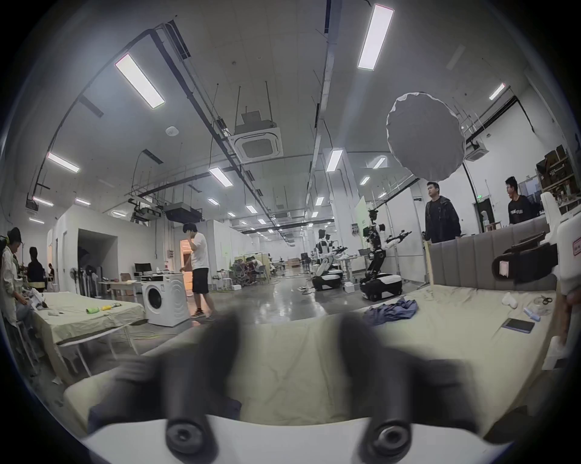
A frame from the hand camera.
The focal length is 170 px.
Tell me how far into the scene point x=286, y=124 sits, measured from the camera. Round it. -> 511 centimeters.
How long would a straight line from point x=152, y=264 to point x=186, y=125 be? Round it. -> 597 centimeters.
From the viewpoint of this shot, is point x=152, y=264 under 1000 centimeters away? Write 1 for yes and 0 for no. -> 1
